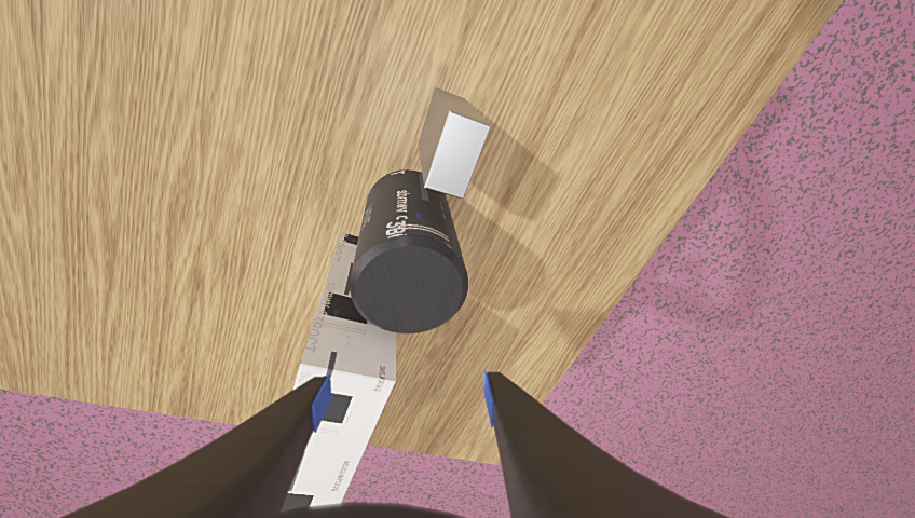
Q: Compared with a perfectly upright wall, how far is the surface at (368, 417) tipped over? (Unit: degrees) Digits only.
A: 90
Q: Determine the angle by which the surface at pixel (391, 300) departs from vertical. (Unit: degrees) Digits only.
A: 90
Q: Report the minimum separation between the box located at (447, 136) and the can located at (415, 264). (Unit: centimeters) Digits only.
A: 1.9
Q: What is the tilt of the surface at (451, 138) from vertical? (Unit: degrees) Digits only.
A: 90
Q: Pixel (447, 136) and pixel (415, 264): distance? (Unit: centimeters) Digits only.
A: 6.8
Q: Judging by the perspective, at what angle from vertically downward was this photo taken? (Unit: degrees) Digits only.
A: 31
